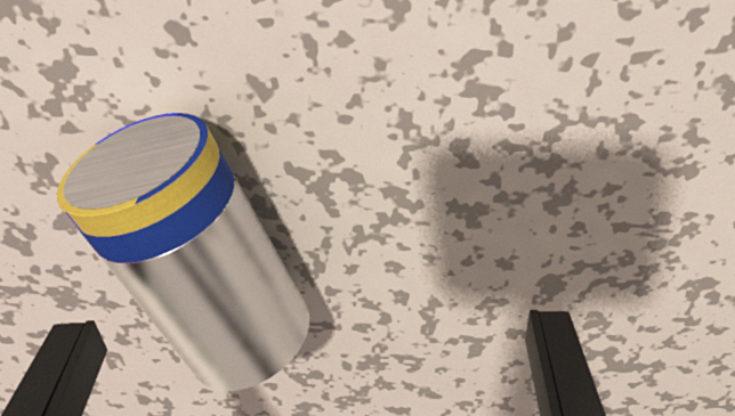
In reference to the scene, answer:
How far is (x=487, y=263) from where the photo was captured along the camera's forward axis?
0.182m

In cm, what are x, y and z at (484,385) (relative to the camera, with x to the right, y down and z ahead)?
(3.8, 5.8, 22.0)

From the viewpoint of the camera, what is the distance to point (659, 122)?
14.9 centimetres

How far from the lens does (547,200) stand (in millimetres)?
166

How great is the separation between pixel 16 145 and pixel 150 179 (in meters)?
0.050

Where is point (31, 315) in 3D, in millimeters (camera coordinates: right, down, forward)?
(-99, 31, 206)

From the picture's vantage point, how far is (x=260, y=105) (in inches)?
5.97

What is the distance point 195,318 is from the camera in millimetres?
151

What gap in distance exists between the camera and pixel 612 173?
15.9 cm

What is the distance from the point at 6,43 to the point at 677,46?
0.459 ft

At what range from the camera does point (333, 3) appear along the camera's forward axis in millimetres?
134

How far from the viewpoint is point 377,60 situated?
14.2 cm

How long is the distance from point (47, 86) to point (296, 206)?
0.062 metres

